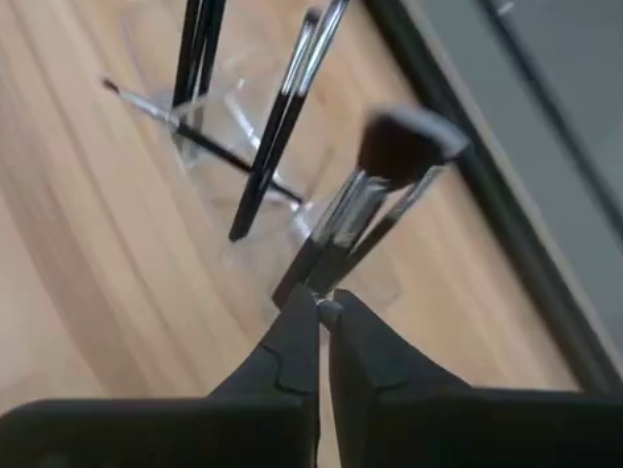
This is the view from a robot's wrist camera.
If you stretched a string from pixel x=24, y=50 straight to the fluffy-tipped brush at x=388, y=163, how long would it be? Just about 9.6 inches.
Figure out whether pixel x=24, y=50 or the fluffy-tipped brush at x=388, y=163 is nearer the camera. The fluffy-tipped brush at x=388, y=163, by the look of it.
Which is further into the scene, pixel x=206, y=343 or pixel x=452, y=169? That would be pixel x=452, y=169.
